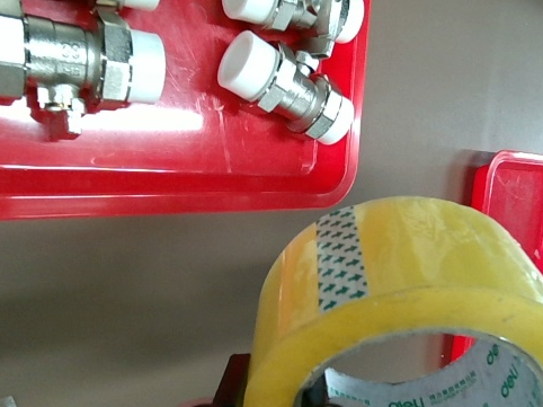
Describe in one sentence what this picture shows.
A roll of yellowish packing tape is in the foreground above a gray surface, with a red tray of metal fittings with white caps behind it and part of another red container at the right.
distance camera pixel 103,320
0.304 m
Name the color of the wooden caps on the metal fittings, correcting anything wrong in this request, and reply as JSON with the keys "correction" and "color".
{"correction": "The caps look like plastic, not wood.", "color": "white"}
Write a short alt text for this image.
Roll of yellow tape near a red tray of metal pipe fittings on a gray surface.
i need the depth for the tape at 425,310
0.106 m
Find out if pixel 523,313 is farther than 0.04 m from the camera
Yes
